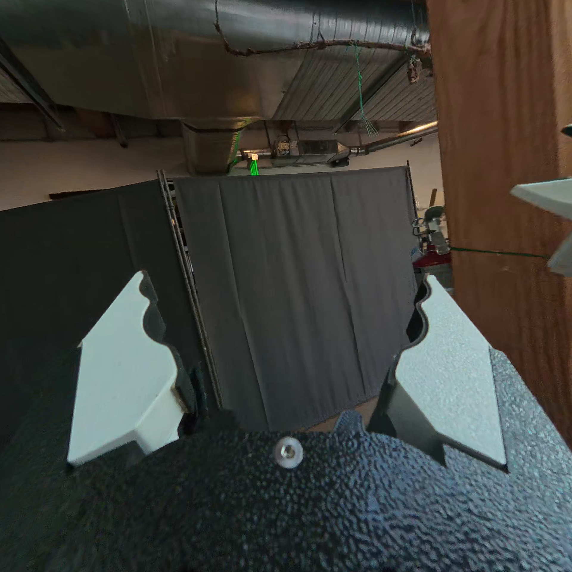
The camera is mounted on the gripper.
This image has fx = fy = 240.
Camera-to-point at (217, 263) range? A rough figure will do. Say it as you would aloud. one hundred forty centimetres
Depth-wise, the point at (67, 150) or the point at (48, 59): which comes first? the point at (48, 59)
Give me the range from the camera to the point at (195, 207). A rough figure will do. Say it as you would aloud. one hundred thirty-five centimetres
